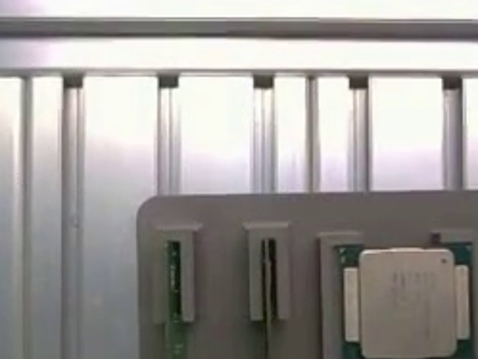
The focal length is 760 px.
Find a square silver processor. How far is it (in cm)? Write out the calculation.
Position in the image: (407, 294)
Edges: (359, 304), (455, 304)
Span in the image = 455 − 359 = 96 px
Real span ≈ 3.8 cm
Distance from the camera = focal length × real span ÷ span in the image = 760 × 3.8 ÷ 96 = 30.1 cm
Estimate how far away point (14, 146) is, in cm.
31.5
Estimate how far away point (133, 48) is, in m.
0.317
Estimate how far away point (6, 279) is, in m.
0.313
